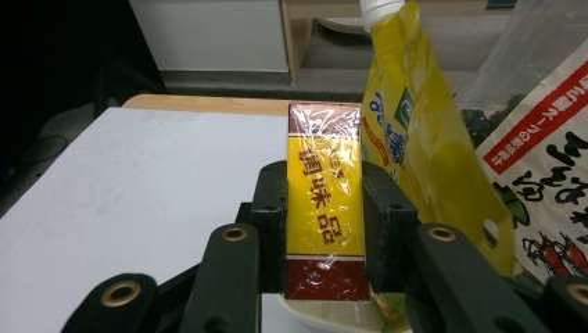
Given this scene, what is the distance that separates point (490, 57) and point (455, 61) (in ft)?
5.209

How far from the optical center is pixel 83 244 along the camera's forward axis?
0.311 meters

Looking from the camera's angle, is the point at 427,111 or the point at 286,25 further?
the point at 286,25

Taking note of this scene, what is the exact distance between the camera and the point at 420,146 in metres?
0.131

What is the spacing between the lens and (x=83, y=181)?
1.222ft

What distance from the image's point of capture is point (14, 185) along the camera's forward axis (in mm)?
1220

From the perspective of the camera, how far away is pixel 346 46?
172.0cm

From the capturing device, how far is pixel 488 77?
0.524 ft

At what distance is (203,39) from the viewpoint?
55.87 inches

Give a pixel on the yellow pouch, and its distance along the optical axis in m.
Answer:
(418, 125), 0.129 m

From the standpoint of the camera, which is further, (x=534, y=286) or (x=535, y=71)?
(x=534, y=286)

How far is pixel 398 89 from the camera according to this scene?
5.49 inches

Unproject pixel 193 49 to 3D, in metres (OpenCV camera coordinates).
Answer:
(-0.485, -0.578, 1.468)

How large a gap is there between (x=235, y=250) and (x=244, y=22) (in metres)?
1.439

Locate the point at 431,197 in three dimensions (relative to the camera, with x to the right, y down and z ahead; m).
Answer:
(0.062, 0.013, 0.133)

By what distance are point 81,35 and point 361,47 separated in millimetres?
1328

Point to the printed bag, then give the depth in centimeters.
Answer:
[548,172], 14.4 centimeters

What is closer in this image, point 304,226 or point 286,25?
point 304,226

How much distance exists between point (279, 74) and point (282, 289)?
1525 mm
